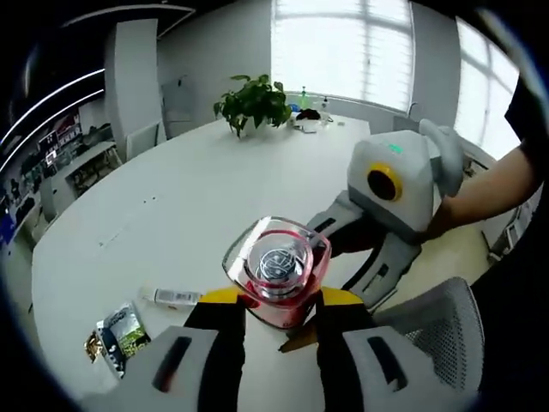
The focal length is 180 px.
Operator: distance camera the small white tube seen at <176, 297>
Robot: approximately 0.219m
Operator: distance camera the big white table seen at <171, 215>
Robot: approximately 0.413m
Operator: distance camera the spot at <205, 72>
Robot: approximately 2.137m
